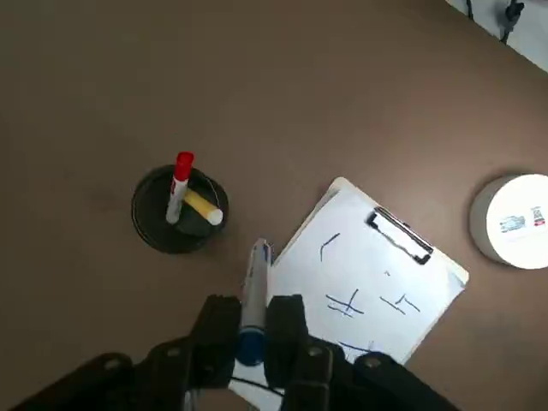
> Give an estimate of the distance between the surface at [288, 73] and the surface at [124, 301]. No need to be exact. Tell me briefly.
Best guess: 36 cm.
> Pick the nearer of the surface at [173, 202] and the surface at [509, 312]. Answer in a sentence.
I'd say the surface at [173, 202].
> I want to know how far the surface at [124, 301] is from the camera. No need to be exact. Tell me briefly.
Around 43 cm.
